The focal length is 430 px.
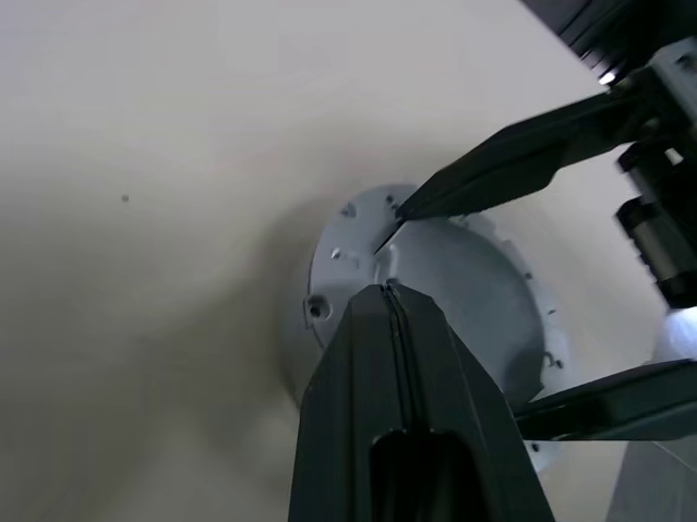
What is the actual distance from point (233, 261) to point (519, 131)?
0.10 m

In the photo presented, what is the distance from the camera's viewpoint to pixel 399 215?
13.5 centimetres

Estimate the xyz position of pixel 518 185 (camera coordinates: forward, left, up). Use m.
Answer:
(0.137, -0.054, 0.024)

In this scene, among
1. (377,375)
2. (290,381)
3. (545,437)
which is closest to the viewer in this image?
(377,375)

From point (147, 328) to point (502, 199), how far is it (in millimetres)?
114

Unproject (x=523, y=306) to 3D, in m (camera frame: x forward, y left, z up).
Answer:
(0.138, -0.056, -0.015)

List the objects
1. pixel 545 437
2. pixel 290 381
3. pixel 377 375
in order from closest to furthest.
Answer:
1. pixel 377 375
2. pixel 545 437
3. pixel 290 381

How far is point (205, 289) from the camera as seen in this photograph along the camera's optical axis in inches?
5.23

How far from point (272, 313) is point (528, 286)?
0.09 meters

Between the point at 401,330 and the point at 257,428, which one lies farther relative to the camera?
the point at 257,428

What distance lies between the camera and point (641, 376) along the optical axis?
0.346 ft

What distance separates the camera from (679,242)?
0.391ft

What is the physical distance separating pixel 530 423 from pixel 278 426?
6.8 centimetres

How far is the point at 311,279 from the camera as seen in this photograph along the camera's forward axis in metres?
0.12

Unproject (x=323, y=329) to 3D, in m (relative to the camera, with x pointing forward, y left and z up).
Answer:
(0.108, 0.006, -0.017)

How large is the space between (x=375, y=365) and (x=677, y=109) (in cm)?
11.6

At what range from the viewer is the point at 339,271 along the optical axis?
12.0cm

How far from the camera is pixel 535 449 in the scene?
4.49 inches

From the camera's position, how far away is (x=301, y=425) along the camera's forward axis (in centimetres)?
6.2

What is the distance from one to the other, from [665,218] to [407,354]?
0.336ft

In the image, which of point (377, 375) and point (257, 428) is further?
point (257, 428)

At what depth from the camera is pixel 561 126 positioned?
12.7 centimetres
